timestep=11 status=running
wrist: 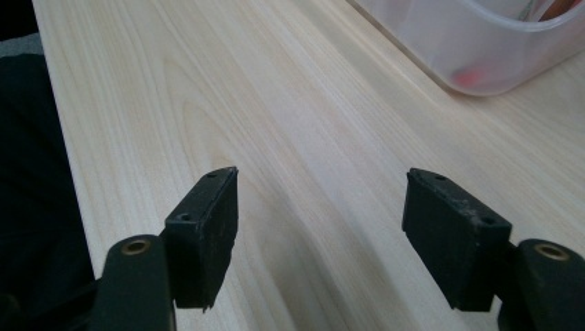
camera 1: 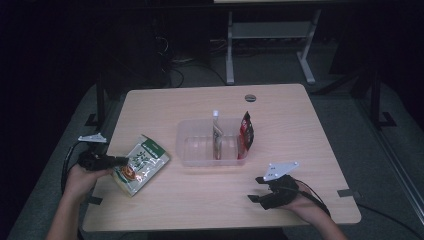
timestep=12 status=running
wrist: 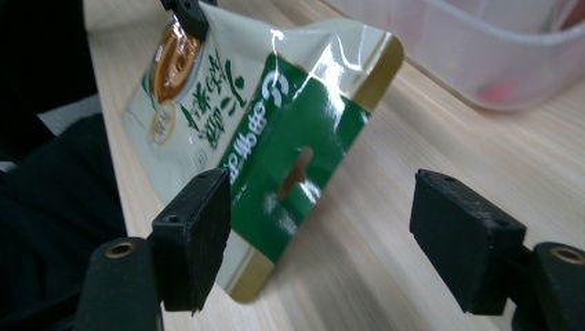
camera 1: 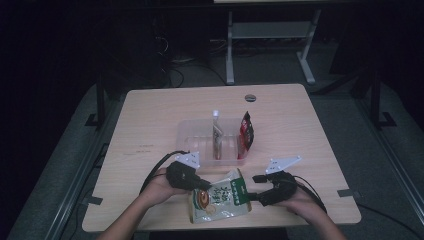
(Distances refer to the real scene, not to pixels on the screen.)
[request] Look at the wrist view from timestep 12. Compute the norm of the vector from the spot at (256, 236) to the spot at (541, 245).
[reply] around 9.3 cm
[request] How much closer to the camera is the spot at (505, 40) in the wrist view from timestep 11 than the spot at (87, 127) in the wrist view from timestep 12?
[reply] 18.3 cm
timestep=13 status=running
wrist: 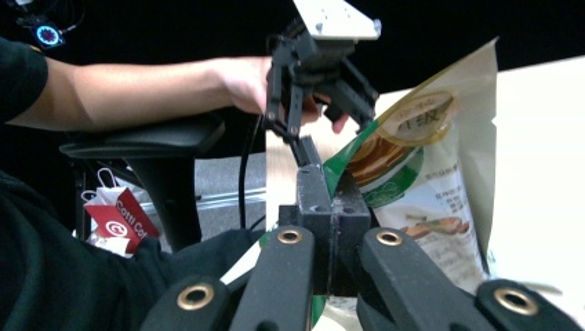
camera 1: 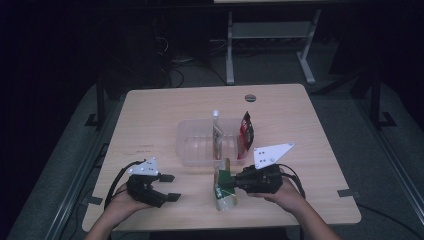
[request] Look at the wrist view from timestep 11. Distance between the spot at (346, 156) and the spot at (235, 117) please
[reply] around 6.4 cm
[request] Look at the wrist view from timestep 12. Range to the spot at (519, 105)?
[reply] around 14.1 cm
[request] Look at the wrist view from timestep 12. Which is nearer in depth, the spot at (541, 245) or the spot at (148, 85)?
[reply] the spot at (541, 245)
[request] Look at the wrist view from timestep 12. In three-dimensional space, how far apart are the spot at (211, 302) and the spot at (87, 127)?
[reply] around 25.7 cm
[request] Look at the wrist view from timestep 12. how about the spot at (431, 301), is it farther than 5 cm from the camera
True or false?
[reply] true
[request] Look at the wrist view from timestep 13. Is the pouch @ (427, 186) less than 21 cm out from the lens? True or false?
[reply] true
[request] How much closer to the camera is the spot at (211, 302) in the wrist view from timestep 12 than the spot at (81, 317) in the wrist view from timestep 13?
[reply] 10.3 cm
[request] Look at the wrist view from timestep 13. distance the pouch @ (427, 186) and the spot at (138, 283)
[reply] around 32.8 cm
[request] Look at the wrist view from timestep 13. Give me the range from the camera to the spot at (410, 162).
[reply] around 13.8 cm
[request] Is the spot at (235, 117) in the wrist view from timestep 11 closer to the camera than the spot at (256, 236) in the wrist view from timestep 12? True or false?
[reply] false
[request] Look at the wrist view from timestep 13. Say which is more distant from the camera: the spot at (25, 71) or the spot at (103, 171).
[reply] the spot at (103, 171)
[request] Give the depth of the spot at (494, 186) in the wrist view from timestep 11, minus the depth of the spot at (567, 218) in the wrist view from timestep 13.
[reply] -12.8 cm
